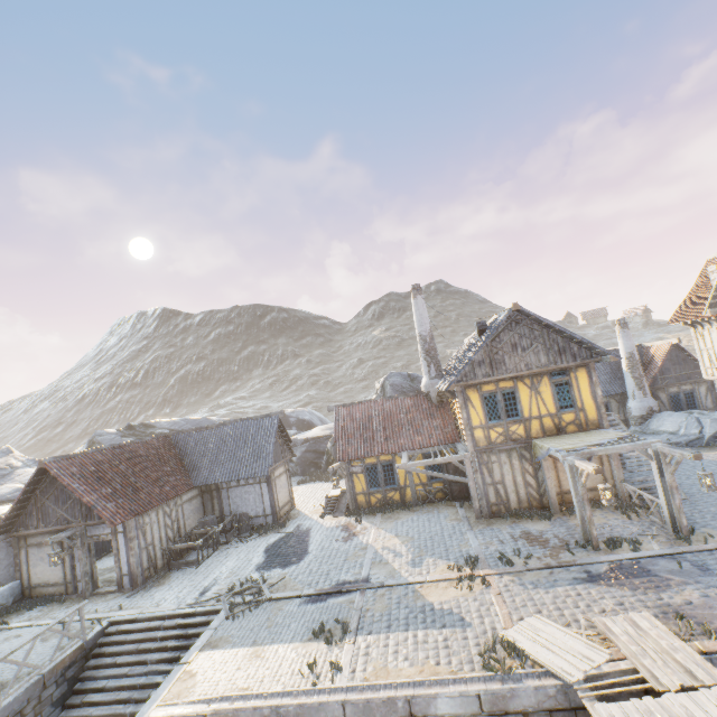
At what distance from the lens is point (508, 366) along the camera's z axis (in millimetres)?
15688

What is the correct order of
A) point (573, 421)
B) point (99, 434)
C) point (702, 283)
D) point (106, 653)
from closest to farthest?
point (106, 653), point (573, 421), point (702, 283), point (99, 434)

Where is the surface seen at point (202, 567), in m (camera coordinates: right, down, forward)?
(-7.00, 9.35, 16.05)

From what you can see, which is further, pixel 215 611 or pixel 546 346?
pixel 546 346

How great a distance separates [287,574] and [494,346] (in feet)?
41.5

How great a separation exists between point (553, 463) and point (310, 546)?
11.3 metres

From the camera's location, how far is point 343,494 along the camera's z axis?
20766mm

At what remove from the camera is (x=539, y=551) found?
12.3 m

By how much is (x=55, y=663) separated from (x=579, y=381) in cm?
2103

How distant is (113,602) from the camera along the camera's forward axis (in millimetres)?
14273

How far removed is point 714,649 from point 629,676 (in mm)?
1976

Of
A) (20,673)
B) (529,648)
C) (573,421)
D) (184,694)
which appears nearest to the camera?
(529,648)

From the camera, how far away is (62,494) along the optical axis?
608 inches

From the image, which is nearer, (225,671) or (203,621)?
(225,671)

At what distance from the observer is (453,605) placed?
33.7 ft

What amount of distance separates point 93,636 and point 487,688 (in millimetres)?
12877

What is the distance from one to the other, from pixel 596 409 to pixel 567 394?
1282 mm

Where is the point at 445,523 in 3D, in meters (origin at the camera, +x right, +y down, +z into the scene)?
(3.87, 7.36, 15.98)

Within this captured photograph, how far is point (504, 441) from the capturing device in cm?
1576

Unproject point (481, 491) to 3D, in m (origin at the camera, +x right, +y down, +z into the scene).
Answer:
(5.40, 5.84, 15.78)

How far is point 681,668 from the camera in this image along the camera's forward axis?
267 inches

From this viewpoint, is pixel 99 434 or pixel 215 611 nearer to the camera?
pixel 215 611

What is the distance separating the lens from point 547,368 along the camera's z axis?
1541 cm
